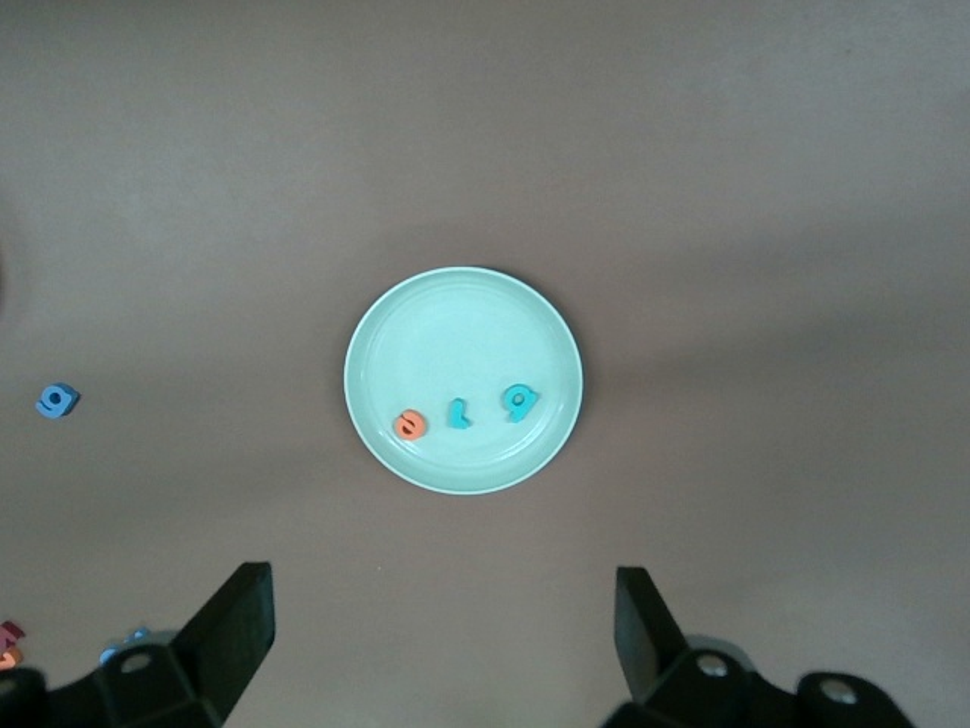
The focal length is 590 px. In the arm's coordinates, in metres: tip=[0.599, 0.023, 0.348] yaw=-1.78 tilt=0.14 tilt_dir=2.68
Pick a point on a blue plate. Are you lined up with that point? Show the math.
Blue plate: pixel (463, 370)
Where the gripper would land: (485, 337)
Gap right in the picture ≈ -0.020 m
Gap up in the picture ≈ -0.029 m
Picture right, in the arm's axes = (cos(yaw), sin(yaw)) = (cos(-1.78), sin(-1.78)) = (-0.208, -0.978)
Picture up, in the arm's axes = (-sin(yaw), cos(yaw)) = (0.978, -0.208)
Move = gap right * picture right + gap up * picture up = -0.020 * (-0.208, -0.978) + (-0.029) * (0.978, -0.208) = (-0.024, 0.026) m
Goal = tip + move = (0.599, 0.023) + (-0.024, 0.026) = (0.575, 0.049) m
Length of the move = sqrt((-0.024)^2 + 0.026^2) = 0.035 m
Lined up (within 0.02 m)? 0.035 >= 0.02, so no
